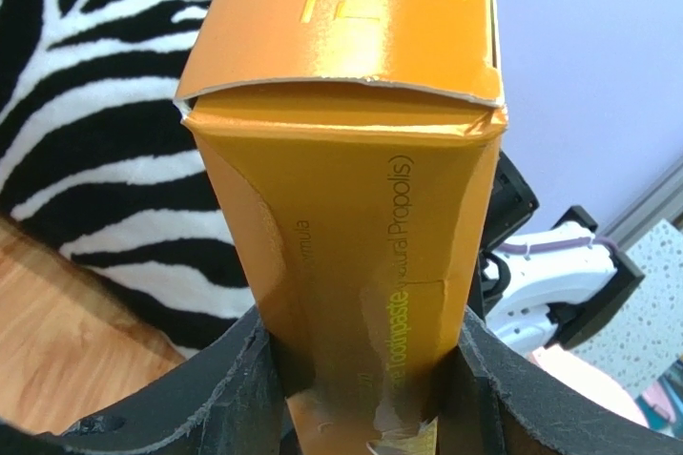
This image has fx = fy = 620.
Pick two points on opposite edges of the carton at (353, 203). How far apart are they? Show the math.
Real size ≈ 3.6 cm
Edge pixels: (210, 178), (482, 227)
Size in pixels = √((482 - 210)² + (227 - 178)²) = 276 px
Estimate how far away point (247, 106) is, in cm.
7.1
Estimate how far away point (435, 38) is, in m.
0.072
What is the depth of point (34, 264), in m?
0.611
